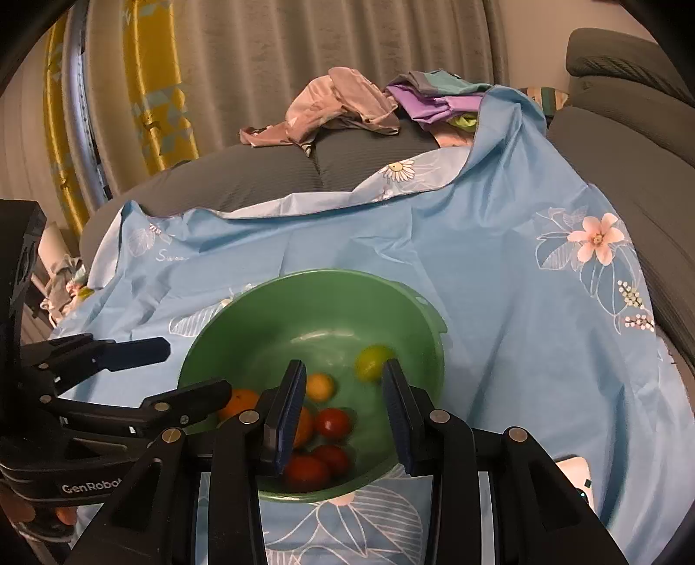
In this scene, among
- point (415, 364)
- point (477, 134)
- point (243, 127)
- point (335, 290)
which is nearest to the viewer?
point (415, 364)

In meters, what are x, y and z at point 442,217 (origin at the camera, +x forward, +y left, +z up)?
(0.457, -0.178, 0.149)

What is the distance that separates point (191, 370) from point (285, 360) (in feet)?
0.337

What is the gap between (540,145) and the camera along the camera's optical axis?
1.261 feet

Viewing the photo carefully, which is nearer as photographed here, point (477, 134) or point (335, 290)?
point (335, 290)

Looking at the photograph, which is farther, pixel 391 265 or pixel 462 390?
pixel 391 265

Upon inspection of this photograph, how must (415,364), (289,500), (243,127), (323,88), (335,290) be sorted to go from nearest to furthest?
(289,500) → (415,364) → (335,290) → (323,88) → (243,127)

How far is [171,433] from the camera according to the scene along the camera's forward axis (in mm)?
63

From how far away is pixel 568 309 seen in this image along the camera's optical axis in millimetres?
278

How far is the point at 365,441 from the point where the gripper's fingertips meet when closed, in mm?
110

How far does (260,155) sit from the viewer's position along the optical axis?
0.522 meters

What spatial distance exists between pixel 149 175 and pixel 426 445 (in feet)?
4.171

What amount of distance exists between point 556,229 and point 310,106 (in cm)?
55.2

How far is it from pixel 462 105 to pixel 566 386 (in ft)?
1.685

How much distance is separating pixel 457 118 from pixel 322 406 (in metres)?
0.568

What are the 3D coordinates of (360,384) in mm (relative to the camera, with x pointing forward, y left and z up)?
(244, -14, -82)

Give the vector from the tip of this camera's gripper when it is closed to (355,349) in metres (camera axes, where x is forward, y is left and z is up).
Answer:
(0.140, -0.009, -0.016)

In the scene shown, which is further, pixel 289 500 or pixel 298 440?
pixel 298 440

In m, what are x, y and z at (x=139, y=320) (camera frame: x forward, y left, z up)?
(0.344, 0.341, -0.036)

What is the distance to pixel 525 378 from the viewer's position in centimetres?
22.2

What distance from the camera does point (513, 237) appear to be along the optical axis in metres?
0.408

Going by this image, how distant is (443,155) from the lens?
1.481 feet

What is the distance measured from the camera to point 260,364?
269 mm

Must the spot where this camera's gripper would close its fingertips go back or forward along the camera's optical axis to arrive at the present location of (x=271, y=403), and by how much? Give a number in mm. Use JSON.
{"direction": "back", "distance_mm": 41}

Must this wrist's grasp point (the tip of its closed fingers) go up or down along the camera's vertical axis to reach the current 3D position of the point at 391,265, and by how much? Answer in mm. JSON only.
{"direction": "up", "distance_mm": 84}

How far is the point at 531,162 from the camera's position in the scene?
0.408 metres

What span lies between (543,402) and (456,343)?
11.8 centimetres
